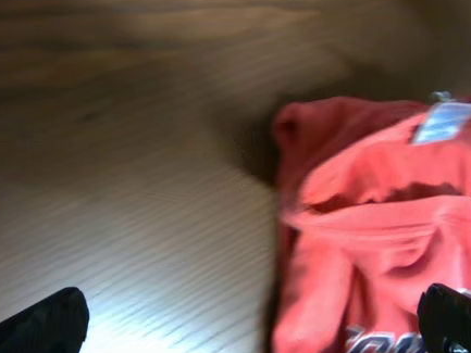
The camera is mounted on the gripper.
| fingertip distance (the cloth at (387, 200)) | 0.130 metres. |
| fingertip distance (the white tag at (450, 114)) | 0.159 metres. |
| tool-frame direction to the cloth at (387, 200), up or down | Down. |
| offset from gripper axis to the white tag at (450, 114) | Right 0.107 metres / up 0.020 metres. |
